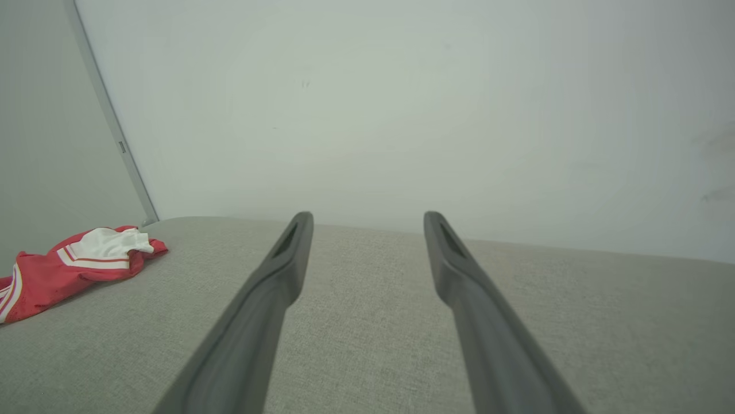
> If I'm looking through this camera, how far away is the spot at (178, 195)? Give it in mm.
The spot at (178, 195) sits about 928mm away.
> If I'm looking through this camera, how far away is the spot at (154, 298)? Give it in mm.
The spot at (154, 298) sits about 350mm away.
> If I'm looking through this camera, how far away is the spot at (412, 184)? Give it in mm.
The spot at (412, 184) sits about 620mm away.
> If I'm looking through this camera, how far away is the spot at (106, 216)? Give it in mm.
The spot at (106, 216) sits about 874mm away.
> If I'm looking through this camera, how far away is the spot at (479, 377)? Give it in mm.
The spot at (479, 377) sits about 61mm away.
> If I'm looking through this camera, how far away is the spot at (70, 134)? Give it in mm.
The spot at (70, 134) sits about 771mm away.
